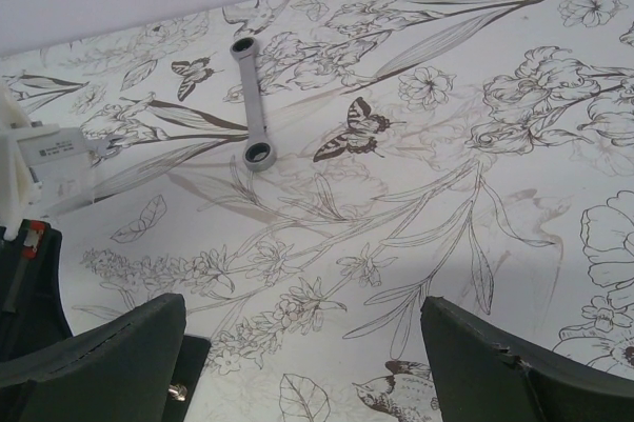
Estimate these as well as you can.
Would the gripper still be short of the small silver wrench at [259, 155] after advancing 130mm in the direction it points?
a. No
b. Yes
b

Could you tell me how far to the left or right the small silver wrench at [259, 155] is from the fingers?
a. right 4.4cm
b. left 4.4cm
b

